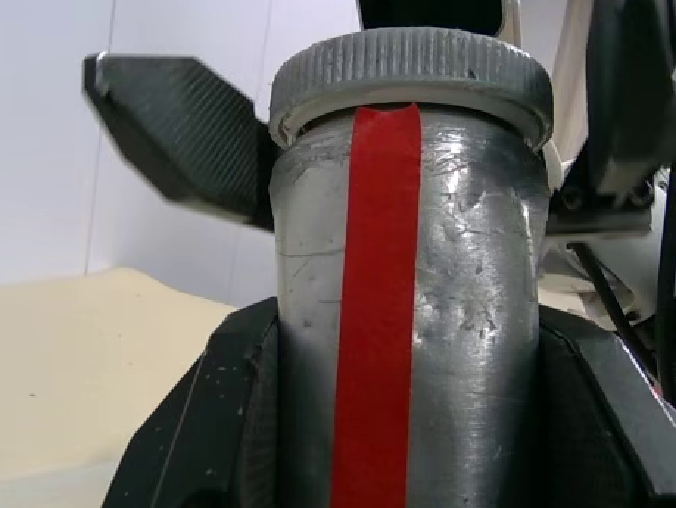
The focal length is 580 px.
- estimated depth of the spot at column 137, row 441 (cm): 6.5
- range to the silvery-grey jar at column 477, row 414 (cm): 7.3
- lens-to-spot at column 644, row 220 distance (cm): 12.1
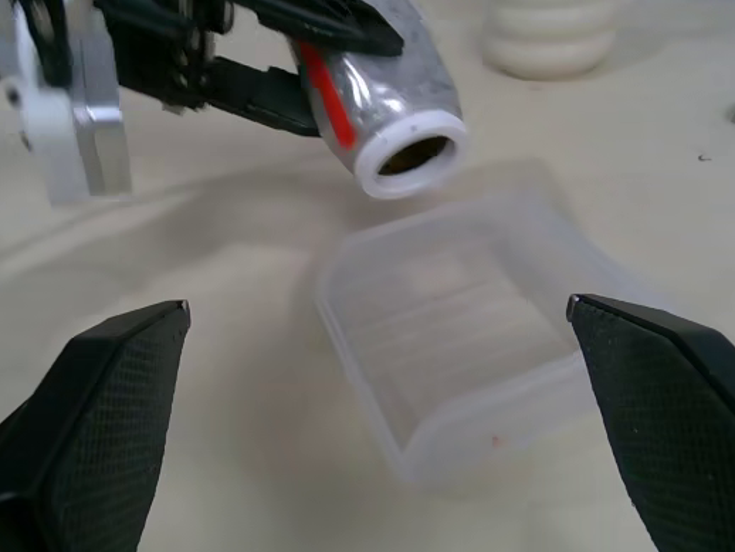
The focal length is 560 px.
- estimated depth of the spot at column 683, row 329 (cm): 7.8
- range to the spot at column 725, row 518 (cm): 6.6
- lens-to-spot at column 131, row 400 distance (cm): 7.4
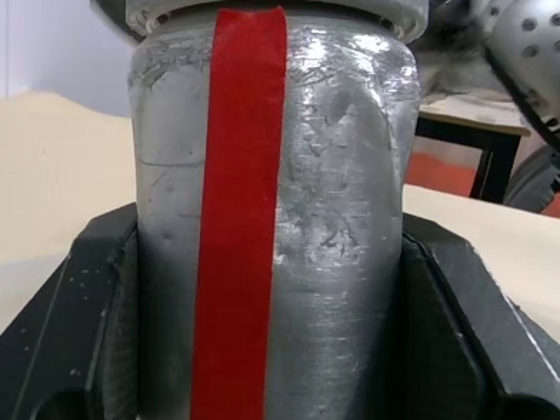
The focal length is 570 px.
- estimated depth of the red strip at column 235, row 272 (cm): 7.0
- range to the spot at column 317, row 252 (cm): 7.2
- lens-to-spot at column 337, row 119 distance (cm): 7.3
